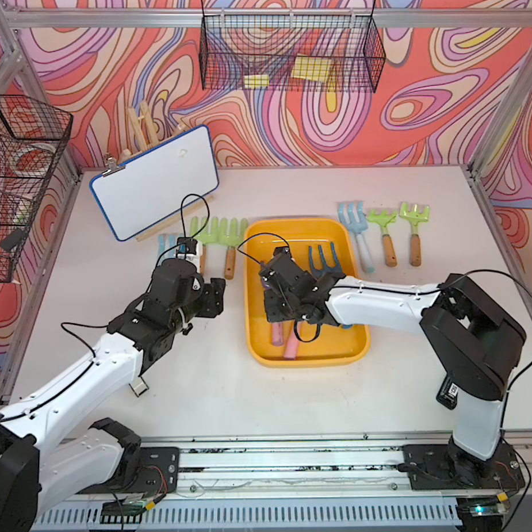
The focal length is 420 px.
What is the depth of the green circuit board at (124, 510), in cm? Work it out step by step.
Endpoints: (100, 514), (148, 505)
Physical size ≈ 8.7 cm
Size in pixels = √((148 - 100)² + (514 - 505)²) = 49 px
Depth = focal length · physical size / size in pixels = 420 · 8.7 / 49 = 74.6 cm
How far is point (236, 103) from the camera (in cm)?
111.3
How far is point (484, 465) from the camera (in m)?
0.63
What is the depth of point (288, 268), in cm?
73.3
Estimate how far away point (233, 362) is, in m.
0.88
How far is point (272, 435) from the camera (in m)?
0.81
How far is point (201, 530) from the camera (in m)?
0.69
